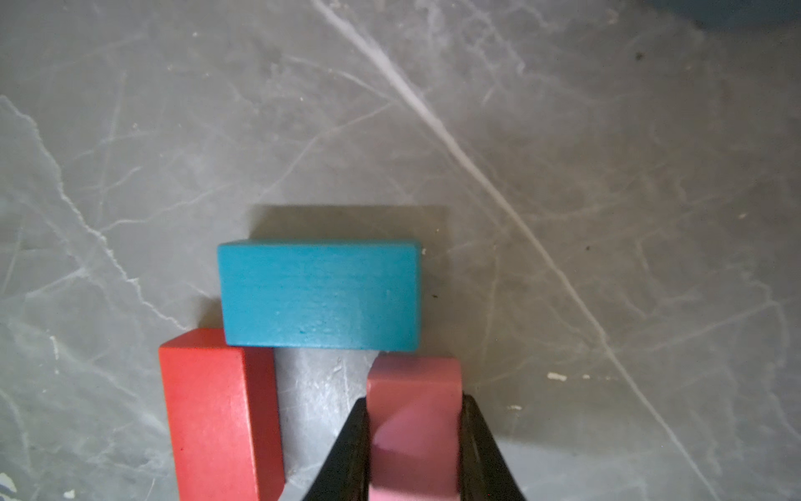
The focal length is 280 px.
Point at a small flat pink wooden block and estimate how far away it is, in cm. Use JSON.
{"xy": [414, 429], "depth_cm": 8.1}
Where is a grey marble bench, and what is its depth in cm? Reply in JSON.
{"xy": [563, 130], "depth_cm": 8.4}
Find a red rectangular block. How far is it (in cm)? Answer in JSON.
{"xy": [219, 411], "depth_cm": 8.9}
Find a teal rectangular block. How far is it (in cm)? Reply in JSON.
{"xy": [320, 295], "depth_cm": 8.1}
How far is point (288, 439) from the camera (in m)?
0.106
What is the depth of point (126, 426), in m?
0.111
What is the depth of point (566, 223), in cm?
8.7
